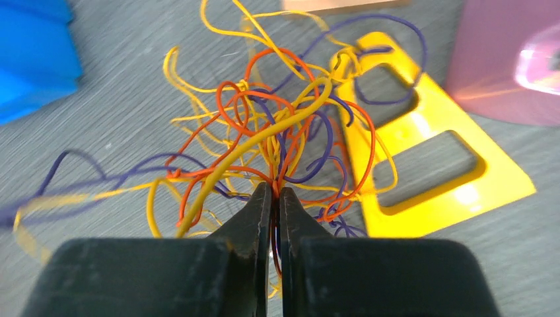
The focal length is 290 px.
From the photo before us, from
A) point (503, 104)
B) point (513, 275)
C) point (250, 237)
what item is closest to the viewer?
point (250, 237)

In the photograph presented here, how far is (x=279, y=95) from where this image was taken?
0.198 m

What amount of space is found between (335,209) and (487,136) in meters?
0.102

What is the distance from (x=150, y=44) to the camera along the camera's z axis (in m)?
0.214

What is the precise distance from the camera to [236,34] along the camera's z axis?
198 mm

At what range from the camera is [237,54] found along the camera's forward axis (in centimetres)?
20.0

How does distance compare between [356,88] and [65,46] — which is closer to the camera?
[356,88]

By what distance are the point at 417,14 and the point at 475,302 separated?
0.607ft

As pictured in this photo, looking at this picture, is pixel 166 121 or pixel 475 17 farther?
pixel 166 121

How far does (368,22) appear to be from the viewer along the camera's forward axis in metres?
0.178

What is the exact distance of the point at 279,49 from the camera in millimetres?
192

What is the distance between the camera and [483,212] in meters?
0.168

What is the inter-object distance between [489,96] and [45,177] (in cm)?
34.6

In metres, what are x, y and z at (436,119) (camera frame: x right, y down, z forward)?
(0.090, -0.023, 0.166)

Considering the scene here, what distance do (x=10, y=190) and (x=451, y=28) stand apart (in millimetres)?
392

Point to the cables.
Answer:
(267, 132)

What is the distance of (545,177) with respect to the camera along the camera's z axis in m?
0.171

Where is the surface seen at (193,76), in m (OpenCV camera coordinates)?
(-0.065, -0.062, 0.210)
